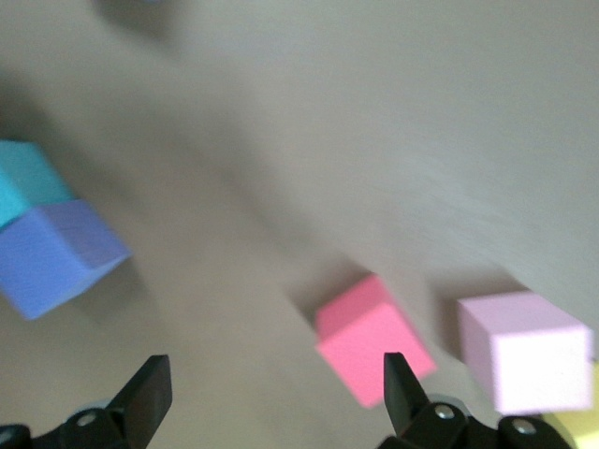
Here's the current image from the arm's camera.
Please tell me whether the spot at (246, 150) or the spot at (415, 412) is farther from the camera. spot at (246, 150)
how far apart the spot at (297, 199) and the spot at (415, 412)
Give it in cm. 20.1
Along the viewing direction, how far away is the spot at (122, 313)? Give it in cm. 32.2
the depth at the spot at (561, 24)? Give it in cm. 25.3
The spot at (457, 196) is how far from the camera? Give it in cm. 28.3
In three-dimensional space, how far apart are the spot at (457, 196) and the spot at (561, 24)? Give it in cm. 13.7
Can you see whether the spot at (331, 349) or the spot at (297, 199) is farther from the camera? spot at (297, 199)
